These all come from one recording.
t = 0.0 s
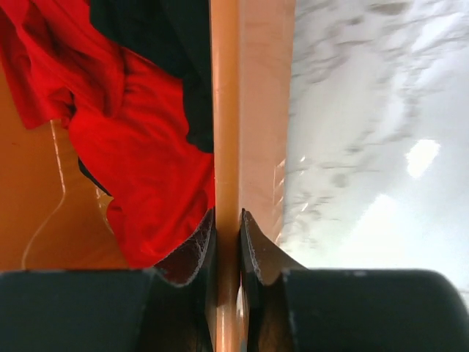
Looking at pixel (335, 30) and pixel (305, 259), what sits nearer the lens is pixel (335, 30).
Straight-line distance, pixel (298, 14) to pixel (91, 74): 0.187 metres.
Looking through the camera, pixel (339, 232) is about 0.267 metres away.
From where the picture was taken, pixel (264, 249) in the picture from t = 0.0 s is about 0.093 metres away.
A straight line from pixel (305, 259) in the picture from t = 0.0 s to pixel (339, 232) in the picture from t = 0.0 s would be 0.047 metres long.
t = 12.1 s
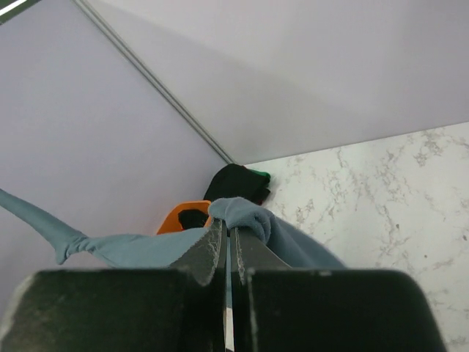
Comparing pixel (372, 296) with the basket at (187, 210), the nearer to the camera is pixel (372, 296).
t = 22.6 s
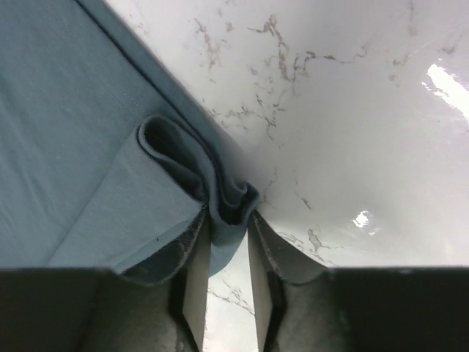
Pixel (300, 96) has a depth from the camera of 0.114 metres.
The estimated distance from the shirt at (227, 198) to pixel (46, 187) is 0.164 metres.
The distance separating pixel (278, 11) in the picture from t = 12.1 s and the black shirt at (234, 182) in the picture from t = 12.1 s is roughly 0.594 metres.
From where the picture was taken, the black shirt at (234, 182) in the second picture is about 1.106 metres away.
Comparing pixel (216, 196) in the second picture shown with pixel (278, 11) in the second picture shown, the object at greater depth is pixel (216, 196) in the second picture shown.
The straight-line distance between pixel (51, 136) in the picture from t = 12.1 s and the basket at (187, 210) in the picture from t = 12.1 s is 0.492 metres.
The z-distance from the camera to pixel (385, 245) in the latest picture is 0.128 metres.
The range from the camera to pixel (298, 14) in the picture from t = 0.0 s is 0.229 metres.
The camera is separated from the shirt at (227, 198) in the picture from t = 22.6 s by 0.146 metres.
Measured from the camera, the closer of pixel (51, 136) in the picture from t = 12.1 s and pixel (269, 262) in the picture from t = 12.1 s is pixel (269, 262) in the picture from t = 12.1 s.
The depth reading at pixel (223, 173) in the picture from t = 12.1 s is 1.186 metres.
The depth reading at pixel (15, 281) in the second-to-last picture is 0.782 metres.
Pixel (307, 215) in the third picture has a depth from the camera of 0.138 metres.
